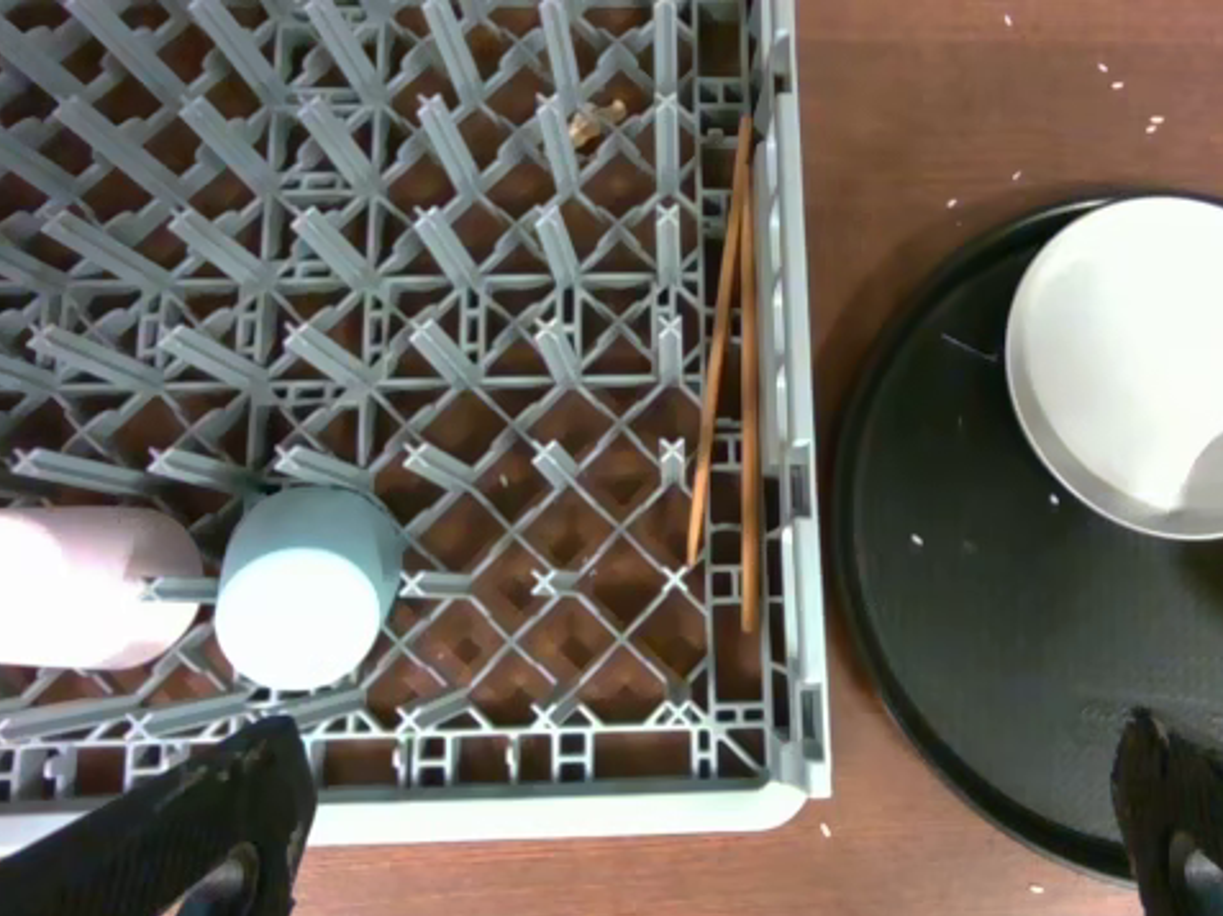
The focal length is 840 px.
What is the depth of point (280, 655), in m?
0.310
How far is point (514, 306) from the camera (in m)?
0.443
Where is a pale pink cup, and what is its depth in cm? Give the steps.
Location: (39, 588)
Edges: (53, 509), (53, 668)
Span in the image = 668 − 509 = 159 px
Actual span ≈ 6.4 cm
Depth = focal length × actual span / span in the image = 840 × 6.4 / 159 = 33.8 cm
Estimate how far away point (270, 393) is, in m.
0.418
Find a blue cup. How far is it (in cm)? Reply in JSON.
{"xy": [308, 588], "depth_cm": 31.2}
